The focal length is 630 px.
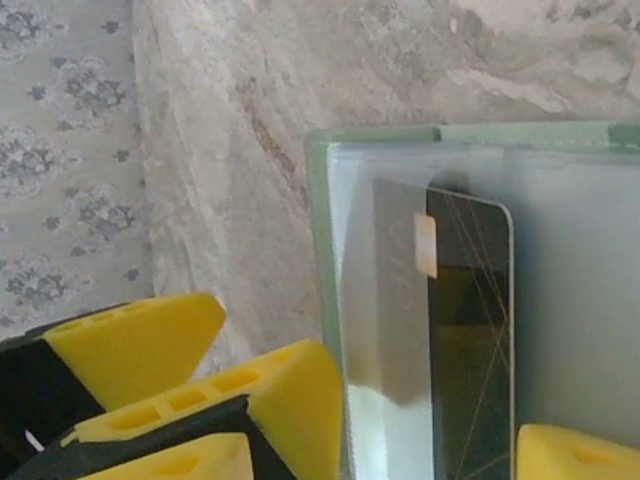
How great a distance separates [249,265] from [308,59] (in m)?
0.11

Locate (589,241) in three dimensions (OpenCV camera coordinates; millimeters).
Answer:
(40, 0, 90)

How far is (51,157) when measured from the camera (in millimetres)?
577

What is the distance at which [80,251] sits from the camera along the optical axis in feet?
1.97

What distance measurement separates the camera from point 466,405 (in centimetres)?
12.1

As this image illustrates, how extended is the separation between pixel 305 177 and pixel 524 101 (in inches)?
4.22

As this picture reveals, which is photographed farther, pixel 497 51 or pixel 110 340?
pixel 110 340

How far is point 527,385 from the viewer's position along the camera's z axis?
10.4 cm

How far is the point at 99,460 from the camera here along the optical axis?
0.404 ft

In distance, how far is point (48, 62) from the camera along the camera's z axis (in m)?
0.56

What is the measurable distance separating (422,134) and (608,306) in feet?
0.20

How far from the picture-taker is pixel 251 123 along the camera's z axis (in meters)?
0.25

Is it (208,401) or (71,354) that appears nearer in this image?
(208,401)

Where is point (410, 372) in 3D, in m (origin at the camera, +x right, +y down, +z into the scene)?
(0.021, 0.030, 0.141)

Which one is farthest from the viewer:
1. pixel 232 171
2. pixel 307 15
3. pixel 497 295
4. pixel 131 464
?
pixel 232 171

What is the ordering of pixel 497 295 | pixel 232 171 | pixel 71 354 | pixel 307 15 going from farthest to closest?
pixel 232 171 → pixel 71 354 → pixel 307 15 → pixel 497 295

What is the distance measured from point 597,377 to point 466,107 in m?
0.06

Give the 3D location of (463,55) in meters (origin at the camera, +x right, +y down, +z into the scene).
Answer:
(0.028, -0.036, 0.119)

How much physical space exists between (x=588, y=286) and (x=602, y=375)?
0.01 m

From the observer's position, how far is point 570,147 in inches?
3.68

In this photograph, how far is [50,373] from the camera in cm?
23.0

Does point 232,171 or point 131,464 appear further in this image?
point 232,171

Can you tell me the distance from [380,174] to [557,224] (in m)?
0.06
